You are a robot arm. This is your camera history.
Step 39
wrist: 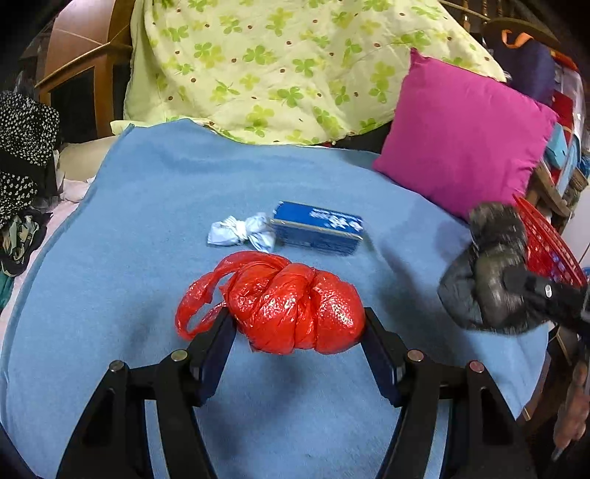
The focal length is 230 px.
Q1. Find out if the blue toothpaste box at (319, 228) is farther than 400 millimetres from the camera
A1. nope

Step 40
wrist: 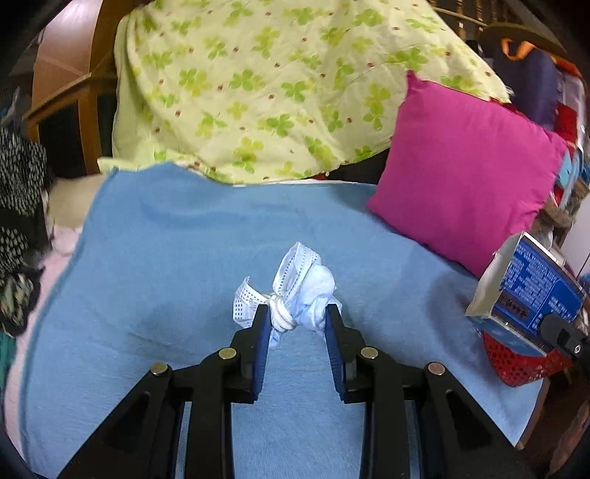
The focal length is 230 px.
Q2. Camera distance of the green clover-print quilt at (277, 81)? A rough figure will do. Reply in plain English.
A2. Somewhere near 676 millimetres.

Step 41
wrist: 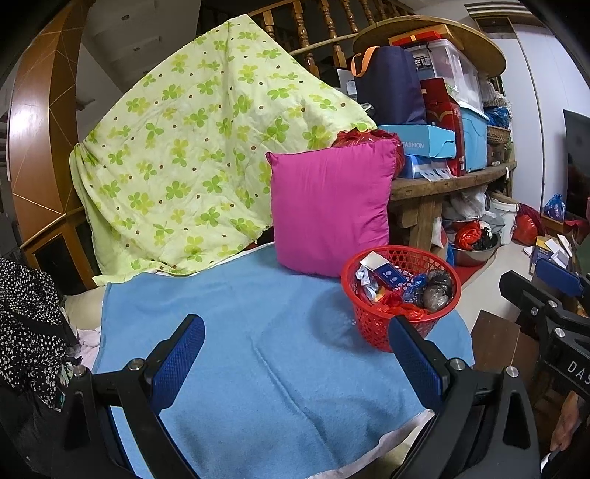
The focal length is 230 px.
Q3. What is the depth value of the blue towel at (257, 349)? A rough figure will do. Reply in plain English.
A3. I'd estimate 452 millimetres.

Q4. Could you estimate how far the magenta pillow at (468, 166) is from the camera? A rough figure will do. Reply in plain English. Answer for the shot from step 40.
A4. The magenta pillow at (468, 166) sits about 295 millimetres away.

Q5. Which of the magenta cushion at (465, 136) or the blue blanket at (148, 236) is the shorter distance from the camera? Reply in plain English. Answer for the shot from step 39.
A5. The blue blanket, I think.

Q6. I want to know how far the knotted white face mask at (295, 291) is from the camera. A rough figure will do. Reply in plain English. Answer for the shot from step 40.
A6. Approximately 122 millimetres.

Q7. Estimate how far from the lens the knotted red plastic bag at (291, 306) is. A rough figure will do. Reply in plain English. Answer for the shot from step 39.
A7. About 96 millimetres from the camera.

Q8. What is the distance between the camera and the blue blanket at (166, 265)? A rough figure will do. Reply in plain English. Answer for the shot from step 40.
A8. 330 millimetres, roughly.

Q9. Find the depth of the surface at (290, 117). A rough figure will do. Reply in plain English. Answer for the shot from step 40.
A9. I'd say 727 millimetres.

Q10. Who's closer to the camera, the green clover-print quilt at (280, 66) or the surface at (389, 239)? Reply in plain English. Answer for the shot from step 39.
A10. The surface at (389, 239) is nearer.

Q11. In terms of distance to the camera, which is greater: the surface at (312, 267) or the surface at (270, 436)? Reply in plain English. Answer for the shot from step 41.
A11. Looks like the surface at (312, 267).

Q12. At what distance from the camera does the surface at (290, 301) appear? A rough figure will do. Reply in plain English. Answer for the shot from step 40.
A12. 121 millimetres from the camera.

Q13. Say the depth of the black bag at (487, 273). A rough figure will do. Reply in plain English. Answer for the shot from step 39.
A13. It's about 120 millimetres away.

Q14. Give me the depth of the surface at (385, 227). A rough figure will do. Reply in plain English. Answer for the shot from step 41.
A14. The depth is 535 millimetres.

